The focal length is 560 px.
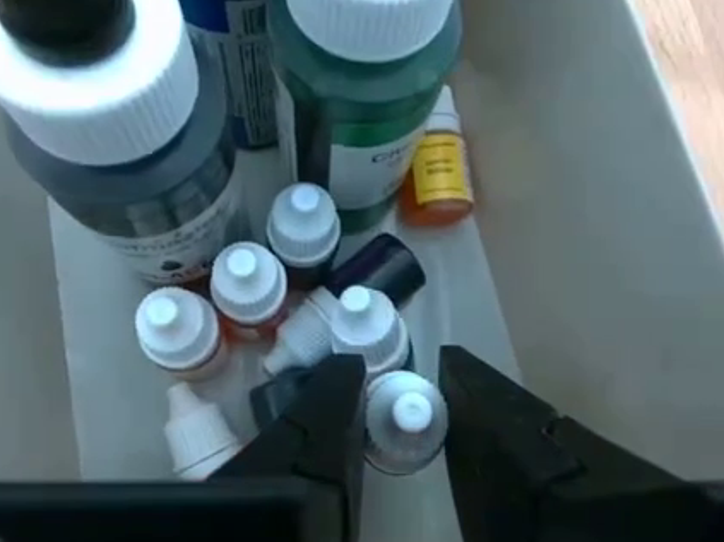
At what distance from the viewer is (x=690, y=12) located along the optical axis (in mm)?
206

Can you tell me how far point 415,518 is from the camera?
0.152 m

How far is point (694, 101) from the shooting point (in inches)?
7.74

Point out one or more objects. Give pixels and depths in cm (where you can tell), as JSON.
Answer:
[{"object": "pale rectangular plastic tray", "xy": [601, 185]}, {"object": "small white-capped dropper bottle", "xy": [399, 423], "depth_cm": 8.7}]

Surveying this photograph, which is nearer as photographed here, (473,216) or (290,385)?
(290,385)

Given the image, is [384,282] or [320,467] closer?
[320,467]

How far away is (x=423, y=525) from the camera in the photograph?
0.498 ft

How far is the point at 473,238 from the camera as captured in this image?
17.3cm

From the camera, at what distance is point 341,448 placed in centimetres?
6.6

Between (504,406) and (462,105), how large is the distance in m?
0.118

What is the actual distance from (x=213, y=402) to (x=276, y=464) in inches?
3.76

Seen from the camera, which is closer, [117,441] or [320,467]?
[320,467]

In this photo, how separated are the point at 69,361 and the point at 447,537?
0.114 m

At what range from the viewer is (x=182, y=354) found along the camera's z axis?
4.66 inches

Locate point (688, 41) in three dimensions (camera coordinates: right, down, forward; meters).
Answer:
(0.117, -0.082, 0.202)

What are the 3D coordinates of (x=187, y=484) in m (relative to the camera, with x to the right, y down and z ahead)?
(-0.012, 0.014, 0.037)

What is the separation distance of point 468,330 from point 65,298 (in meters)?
0.115

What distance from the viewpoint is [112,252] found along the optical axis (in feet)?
0.514
